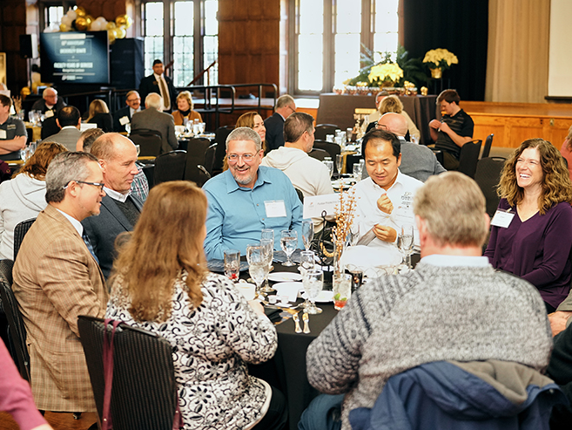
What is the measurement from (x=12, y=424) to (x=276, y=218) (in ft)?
5.53

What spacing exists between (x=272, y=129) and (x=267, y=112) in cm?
699

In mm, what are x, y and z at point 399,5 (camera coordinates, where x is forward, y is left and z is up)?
(15388, -2601, 4804)

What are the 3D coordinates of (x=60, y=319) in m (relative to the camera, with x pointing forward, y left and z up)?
(2.63, 0.86, -0.40)

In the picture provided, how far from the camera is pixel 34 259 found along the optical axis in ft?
8.42

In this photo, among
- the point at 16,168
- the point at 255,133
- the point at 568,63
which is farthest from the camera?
the point at 568,63

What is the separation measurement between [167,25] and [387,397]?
56.3ft

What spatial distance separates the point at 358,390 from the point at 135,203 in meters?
2.19

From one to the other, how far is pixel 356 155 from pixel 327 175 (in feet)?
8.79

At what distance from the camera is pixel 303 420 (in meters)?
2.29

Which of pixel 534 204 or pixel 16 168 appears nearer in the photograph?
pixel 534 204

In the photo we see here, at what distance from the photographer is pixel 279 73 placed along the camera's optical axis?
16.3 metres

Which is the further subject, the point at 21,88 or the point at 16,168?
the point at 21,88

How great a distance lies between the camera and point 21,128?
7781 millimetres

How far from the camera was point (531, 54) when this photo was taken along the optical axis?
43.8 feet

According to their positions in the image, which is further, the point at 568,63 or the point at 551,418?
the point at 568,63

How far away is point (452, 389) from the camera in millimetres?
1540

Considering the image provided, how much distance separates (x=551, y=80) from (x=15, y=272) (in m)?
12.1

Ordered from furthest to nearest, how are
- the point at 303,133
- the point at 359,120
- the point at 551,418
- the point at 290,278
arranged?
the point at 359,120
the point at 303,133
the point at 290,278
the point at 551,418

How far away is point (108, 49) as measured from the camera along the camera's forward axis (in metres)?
16.9

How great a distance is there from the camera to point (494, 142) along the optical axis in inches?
443

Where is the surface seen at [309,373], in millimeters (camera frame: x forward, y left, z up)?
(1842, -64, -433)

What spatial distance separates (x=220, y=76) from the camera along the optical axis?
1702 cm
